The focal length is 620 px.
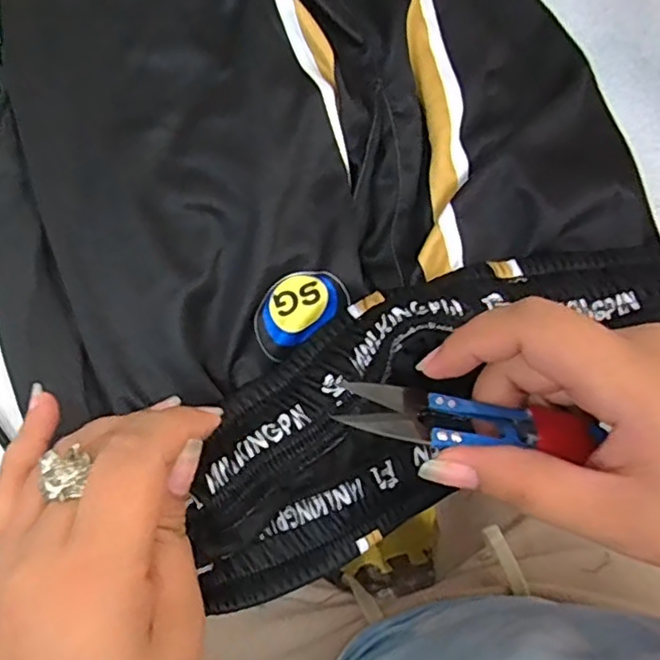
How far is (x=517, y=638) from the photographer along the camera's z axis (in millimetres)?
285

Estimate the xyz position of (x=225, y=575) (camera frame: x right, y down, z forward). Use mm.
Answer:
(-45, 105, 266)

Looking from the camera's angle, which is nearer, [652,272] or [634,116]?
[652,272]

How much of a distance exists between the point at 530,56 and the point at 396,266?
146 millimetres

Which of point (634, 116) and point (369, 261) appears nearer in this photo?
point (369, 261)

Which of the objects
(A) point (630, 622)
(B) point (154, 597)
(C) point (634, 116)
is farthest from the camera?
(C) point (634, 116)

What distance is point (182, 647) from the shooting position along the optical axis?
19.7 centimetres

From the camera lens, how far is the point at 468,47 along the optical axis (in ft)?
1.043

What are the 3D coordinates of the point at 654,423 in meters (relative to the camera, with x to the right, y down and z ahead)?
(0.096, 0.028, 0.192)

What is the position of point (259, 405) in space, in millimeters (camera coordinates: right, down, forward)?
(-31, 33, 270)

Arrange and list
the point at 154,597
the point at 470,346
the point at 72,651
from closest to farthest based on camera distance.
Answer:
the point at 72,651, the point at 154,597, the point at 470,346

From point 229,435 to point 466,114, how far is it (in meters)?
0.192

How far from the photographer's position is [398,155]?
0.973ft

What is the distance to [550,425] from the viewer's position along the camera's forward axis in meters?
0.232

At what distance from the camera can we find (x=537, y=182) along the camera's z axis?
0.294 meters

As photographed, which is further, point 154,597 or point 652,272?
point 652,272

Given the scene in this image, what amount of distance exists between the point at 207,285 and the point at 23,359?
0.090 m

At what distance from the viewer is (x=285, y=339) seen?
28.2 cm

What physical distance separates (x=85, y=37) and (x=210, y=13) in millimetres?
65

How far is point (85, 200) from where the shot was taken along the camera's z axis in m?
0.282

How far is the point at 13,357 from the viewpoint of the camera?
27.6 cm

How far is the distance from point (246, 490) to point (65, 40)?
238 mm

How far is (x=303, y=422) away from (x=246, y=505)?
0.137ft
